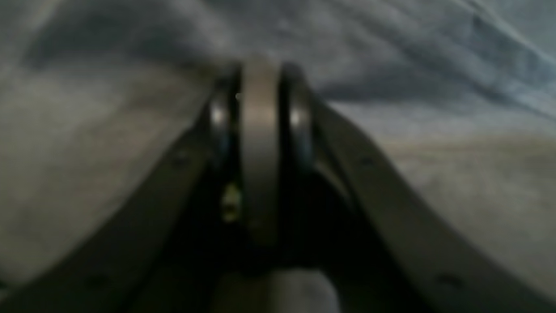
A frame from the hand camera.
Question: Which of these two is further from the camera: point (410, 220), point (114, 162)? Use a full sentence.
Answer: Of point (410, 220) and point (114, 162), the more distant from the viewpoint is point (114, 162).

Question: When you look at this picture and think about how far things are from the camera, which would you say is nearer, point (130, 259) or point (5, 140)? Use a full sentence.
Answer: The nearer to the camera, of point (130, 259) and point (5, 140), is point (130, 259).

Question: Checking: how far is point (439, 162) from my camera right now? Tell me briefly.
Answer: The depth at point (439, 162) is 133 mm.

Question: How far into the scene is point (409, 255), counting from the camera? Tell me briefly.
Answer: Point (409, 255) is at a depth of 62 mm.

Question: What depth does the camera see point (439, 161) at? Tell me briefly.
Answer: Point (439, 161) has a depth from the camera of 134 mm.

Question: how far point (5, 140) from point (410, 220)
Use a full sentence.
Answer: The vector from point (5, 140) to point (410, 220) has a length of 93 mm.

